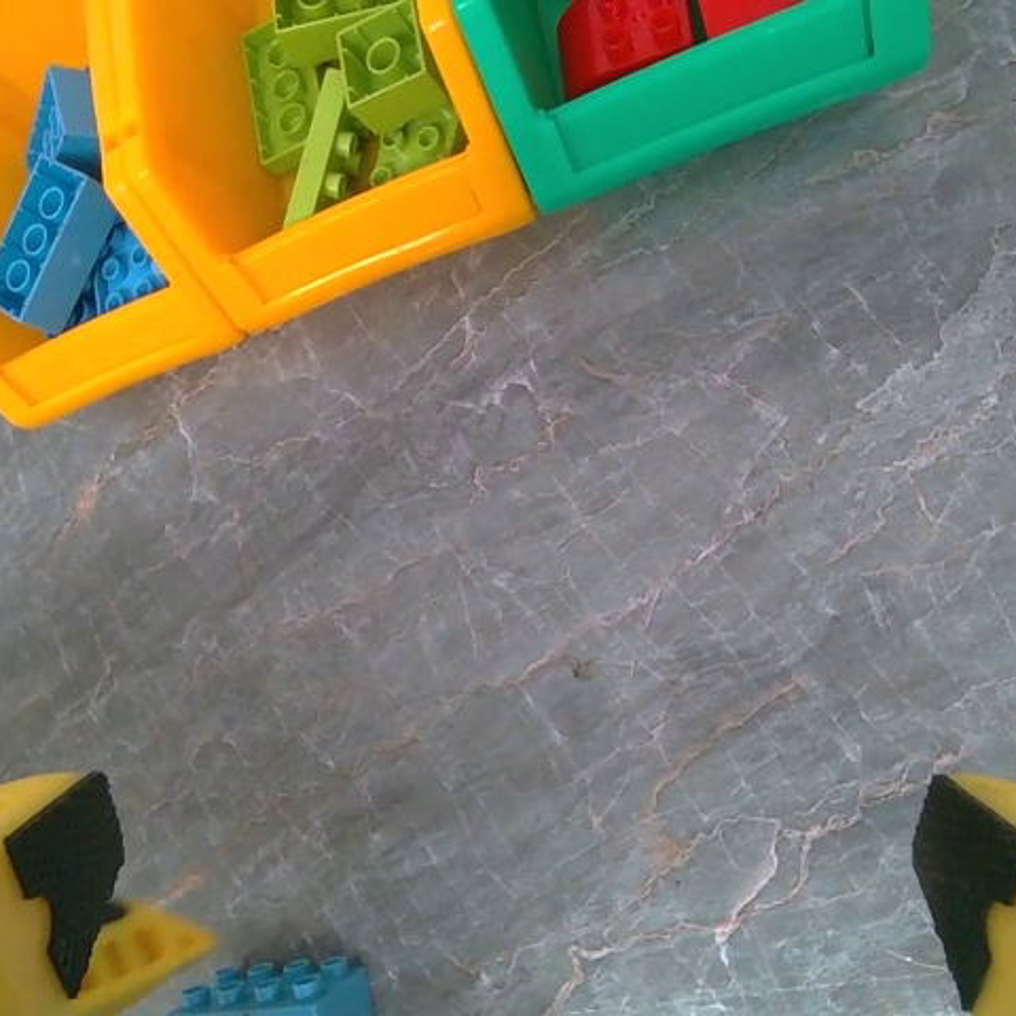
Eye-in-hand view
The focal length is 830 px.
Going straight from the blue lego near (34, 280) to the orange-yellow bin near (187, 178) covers 9.3 centimeters.
